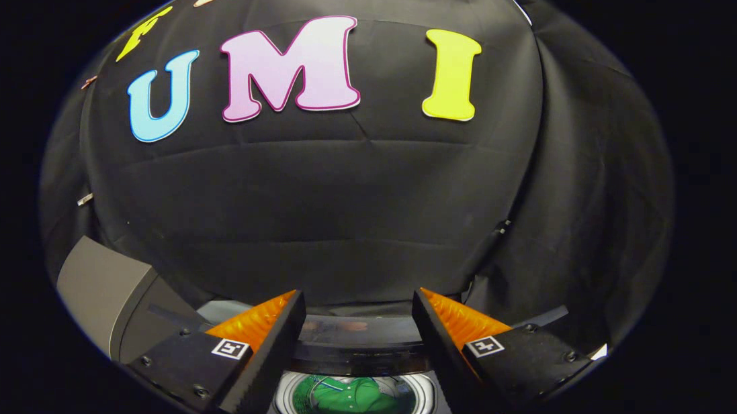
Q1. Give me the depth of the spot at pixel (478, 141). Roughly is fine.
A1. Roughly 54 centimetres.

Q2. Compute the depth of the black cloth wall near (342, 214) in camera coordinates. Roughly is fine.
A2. The depth is 62 centimetres.

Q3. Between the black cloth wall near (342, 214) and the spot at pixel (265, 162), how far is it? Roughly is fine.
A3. Just about 27 centimetres.

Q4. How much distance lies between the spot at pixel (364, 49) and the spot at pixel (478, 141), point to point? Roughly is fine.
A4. roughly 43 centimetres

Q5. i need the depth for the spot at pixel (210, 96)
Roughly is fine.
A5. It's 39 centimetres away.

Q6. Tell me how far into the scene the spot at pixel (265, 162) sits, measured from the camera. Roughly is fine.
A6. The spot at pixel (265, 162) sits about 52 centimetres away.

